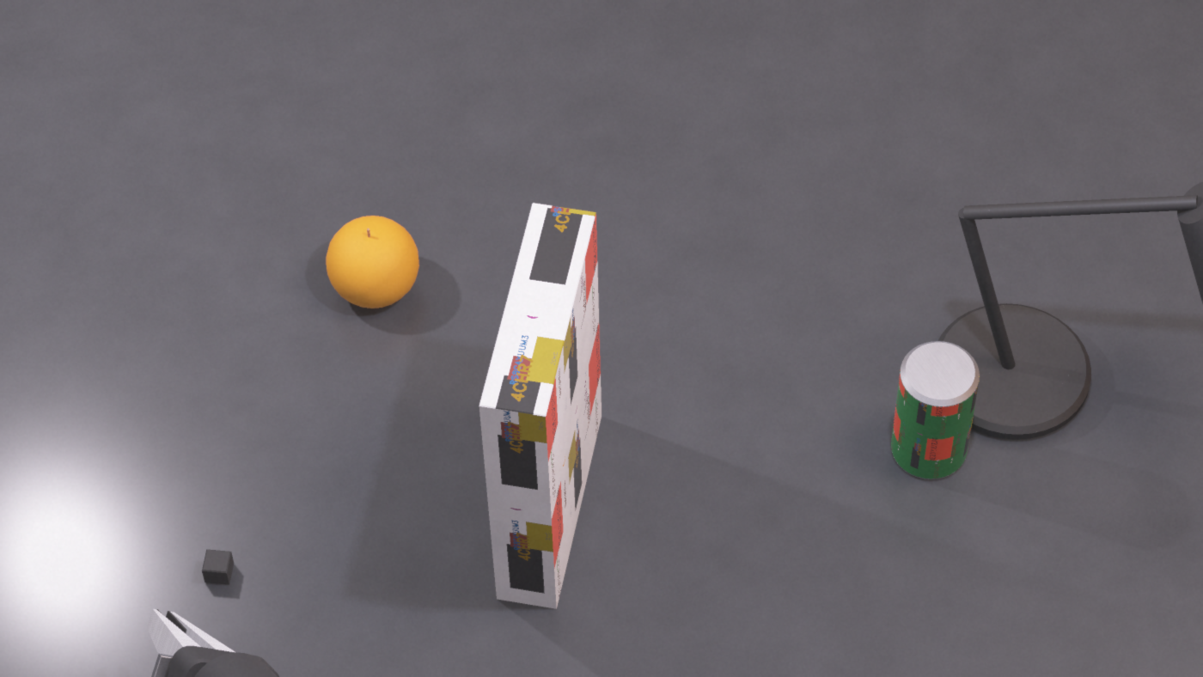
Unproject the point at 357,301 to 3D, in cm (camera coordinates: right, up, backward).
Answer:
(-21.8, 3.3, -255.5)

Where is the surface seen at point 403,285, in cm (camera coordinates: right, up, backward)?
(-17.6, 4.7, -255.1)

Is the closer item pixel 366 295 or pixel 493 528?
pixel 493 528

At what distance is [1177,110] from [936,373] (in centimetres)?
47.8

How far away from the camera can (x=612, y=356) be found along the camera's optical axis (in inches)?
100.60

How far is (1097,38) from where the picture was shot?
2.759 m

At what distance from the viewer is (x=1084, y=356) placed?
2526mm

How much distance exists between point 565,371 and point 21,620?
53.4 cm

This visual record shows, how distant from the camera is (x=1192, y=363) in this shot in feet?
8.337

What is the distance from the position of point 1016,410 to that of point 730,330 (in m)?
0.266

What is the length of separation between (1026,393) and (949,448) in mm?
113

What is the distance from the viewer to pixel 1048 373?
2.516 meters

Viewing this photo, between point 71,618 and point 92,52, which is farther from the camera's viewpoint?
point 92,52

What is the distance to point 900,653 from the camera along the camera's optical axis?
2.380 meters

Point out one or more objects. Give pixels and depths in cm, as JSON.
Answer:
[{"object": "block", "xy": [217, 567], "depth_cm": 241.2}, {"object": "box", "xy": [542, 405], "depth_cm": 217.1}]

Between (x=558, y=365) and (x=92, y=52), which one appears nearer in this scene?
(x=558, y=365)

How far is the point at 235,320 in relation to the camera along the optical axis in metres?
2.584

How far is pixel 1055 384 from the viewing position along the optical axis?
8.232 feet
